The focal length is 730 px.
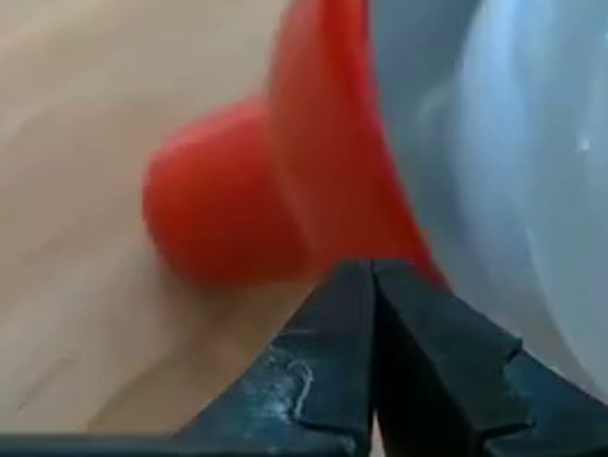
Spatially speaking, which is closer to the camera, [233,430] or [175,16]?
[233,430]

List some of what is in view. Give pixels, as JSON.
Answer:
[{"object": "red lamp shade", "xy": [317, 139]}]

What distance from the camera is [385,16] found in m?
0.14

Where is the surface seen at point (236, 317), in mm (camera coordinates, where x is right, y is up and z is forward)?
(-23, -29, 250)

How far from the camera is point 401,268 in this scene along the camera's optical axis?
0.330ft

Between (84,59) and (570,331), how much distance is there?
0.20m

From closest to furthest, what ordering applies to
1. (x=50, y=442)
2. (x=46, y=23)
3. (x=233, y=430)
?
(x=50, y=442), (x=233, y=430), (x=46, y=23)

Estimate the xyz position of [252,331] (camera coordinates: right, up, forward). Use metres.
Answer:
(-0.017, -0.034, 0.251)

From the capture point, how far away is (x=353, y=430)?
0.203 feet

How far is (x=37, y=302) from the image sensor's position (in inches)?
8.73

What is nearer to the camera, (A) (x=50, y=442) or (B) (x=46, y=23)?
(A) (x=50, y=442)

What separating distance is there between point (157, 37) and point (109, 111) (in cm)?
4.1

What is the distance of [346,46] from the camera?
0.12m

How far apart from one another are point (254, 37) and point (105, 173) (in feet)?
0.31

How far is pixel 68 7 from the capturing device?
10.40 inches

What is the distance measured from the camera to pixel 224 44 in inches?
11.47

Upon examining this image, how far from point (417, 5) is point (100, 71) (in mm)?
150

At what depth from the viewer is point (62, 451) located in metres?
0.04
